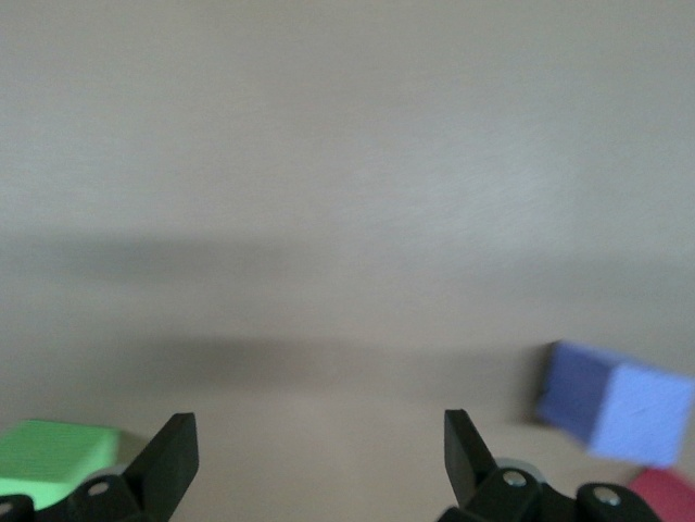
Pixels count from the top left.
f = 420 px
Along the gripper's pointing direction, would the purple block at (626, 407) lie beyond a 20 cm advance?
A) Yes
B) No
B)
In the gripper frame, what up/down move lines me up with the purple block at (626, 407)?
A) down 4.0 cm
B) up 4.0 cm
A)
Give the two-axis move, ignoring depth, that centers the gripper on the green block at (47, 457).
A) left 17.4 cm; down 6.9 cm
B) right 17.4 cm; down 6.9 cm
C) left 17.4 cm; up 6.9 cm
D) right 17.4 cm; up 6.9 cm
A)
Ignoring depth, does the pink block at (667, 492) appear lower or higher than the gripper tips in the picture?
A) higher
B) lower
B)
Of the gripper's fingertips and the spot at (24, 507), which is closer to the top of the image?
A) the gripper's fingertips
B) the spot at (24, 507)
A)
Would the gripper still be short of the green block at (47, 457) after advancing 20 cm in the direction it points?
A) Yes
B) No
B)
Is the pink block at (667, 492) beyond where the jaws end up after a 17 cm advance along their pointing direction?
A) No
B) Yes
A)
